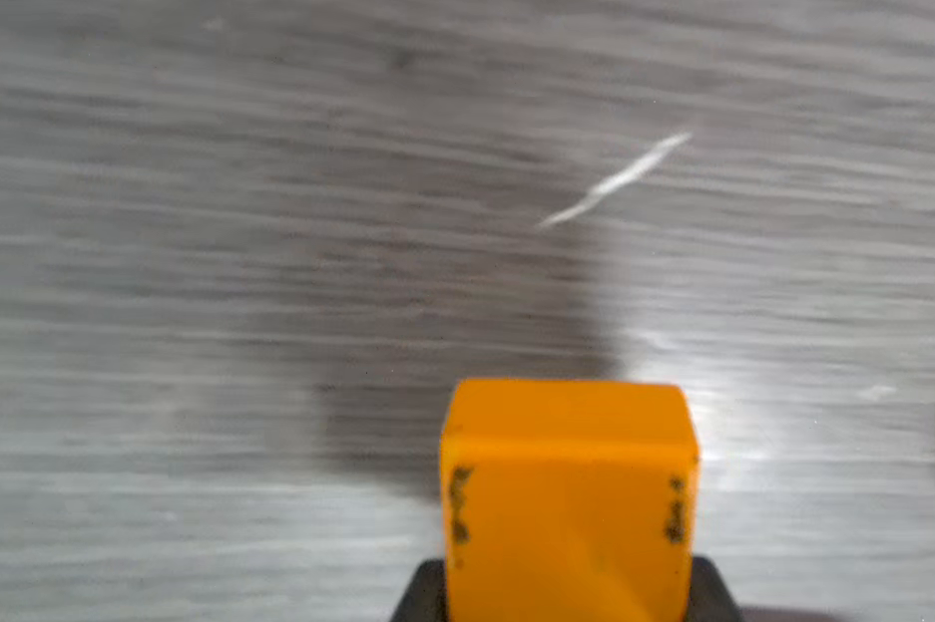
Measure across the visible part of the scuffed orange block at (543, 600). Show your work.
True size ≈ 2.8 cm
Opposite edges: (447, 599), (686, 602)
Size in the image = √((686 − 447)² + (602 − 599)²) = 239 px
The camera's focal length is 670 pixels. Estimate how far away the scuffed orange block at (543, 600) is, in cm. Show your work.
Distance = focal length × true size ÷ size in the image = 670 × 2.8 ÷ 239 = 7.8 cm
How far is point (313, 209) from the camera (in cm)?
8.8
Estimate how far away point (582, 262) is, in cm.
9.8
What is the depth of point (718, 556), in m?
0.122
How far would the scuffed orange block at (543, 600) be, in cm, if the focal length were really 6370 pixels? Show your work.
Distance = focal length × true size ÷ size in the image = 6370 × 2.8 ÷ 239 = 74.6 cm
